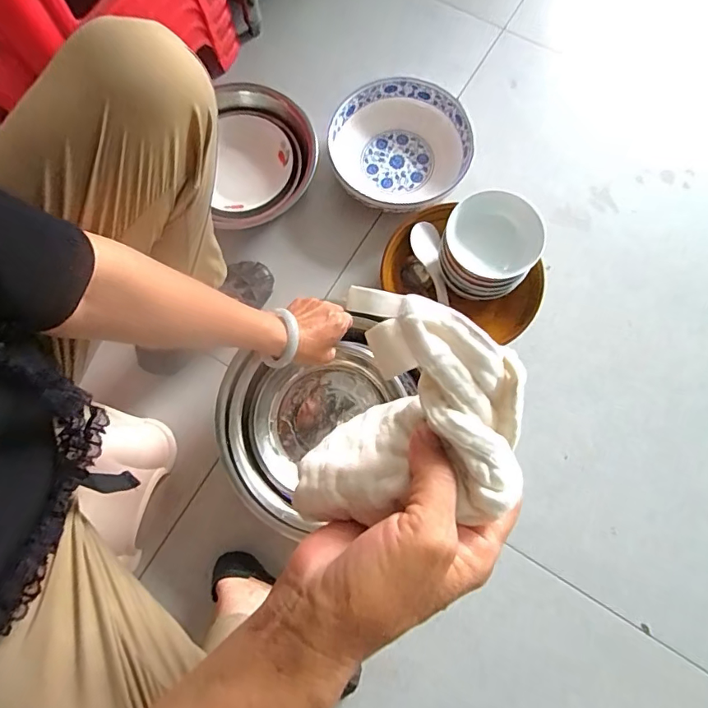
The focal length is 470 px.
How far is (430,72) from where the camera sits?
92.6 cm

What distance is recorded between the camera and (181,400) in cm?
74.0

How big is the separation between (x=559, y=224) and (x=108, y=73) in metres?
0.722

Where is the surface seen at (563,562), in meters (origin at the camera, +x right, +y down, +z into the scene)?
(0.301, 0.302, 0.695)

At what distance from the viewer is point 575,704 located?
0.637 meters

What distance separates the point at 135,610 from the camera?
374 millimetres

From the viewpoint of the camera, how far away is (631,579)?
68.9cm

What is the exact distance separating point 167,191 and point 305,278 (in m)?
0.389

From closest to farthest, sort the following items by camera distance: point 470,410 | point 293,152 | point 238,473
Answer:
point 470,410, point 238,473, point 293,152

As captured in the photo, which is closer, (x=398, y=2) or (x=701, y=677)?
(x=701, y=677)

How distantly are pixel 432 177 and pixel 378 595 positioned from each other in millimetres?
773

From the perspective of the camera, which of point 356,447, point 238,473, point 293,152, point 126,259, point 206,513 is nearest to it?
point 356,447

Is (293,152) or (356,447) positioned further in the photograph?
(293,152)

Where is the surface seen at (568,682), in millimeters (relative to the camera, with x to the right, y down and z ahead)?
(286, 441, 644)

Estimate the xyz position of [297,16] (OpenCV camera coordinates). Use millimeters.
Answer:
(-117, -683, 957)

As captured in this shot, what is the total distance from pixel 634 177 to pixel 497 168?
228mm

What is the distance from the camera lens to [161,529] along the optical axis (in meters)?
0.695

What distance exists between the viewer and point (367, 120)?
84.5 centimetres

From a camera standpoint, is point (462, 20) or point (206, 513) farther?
point (462, 20)

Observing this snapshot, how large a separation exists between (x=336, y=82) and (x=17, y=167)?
2.476 feet

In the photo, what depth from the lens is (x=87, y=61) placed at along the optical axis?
357 mm

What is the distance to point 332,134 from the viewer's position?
0.782m

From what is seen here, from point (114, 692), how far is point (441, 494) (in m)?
0.276
